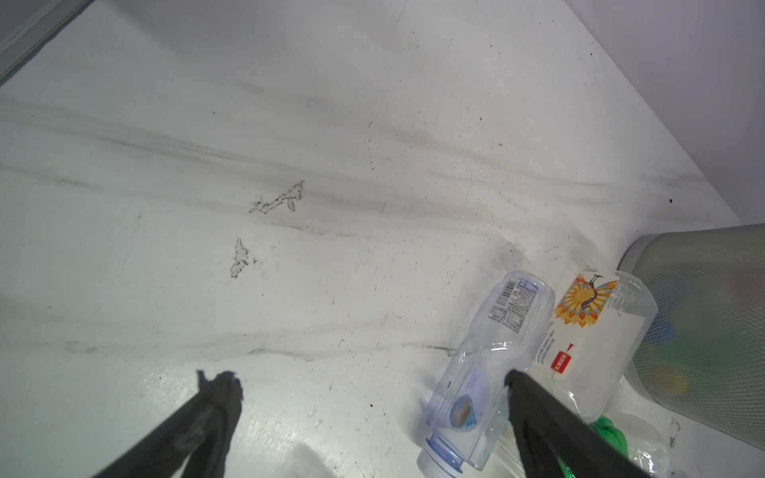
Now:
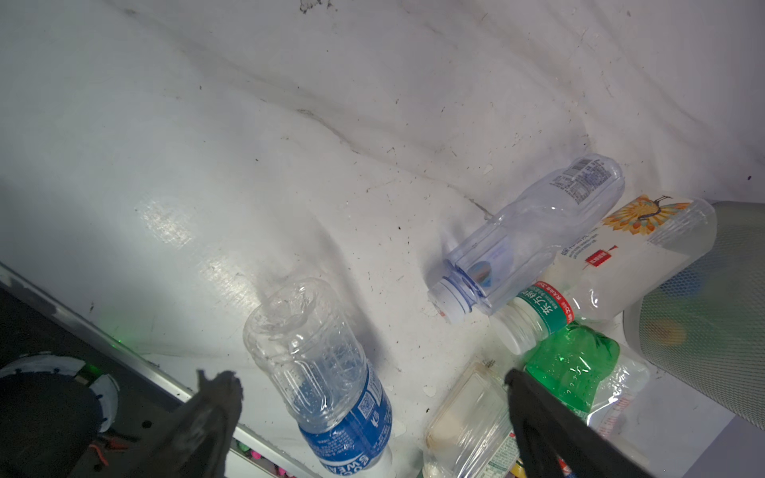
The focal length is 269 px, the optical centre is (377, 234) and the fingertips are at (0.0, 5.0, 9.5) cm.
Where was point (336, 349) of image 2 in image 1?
out of view
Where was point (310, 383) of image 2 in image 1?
out of view
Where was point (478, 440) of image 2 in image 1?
out of view
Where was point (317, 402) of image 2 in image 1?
out of view
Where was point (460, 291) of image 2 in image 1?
[443, 458]
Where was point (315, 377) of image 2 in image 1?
out of view
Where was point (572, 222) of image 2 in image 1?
[519, 350]
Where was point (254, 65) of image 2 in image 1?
[203, 337]
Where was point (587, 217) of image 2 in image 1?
[531, 337]
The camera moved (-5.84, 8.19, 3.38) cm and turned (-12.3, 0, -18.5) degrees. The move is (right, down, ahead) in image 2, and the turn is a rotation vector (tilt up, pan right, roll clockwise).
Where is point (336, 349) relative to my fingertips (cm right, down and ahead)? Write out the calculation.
Match in image 1: out of view, so can't triangulate
Estimated depth ≈ 17.0 cm
Right of the camera ≈ -2.6 cm
Down from the camera ≈ 6.8 cm
From the fingertips = (right, down, depth) - fingertips = (-2.6, 6.8, 17.0) - (0.0, 5.0, 9.5) = (-2.6, 1.8, 7.5) cm
Would the fingertips close on that exact spot? no
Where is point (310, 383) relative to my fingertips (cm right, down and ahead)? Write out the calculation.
Match in image 1: out of view, so can't triangulate
Estimated depth ≈ 16.1 cm
Right of the camera ≈ -4.0 cm
Down from the camera ≈ 8.4 cm
From the fingertips = (right, down, depth) - fingertips = (-4.0, 8.4, 16.1) - (0.0, 5.0, 9.5) = (-4.0, 3.4, 6.6) cm
Would the fingertips close on that exact spot? no
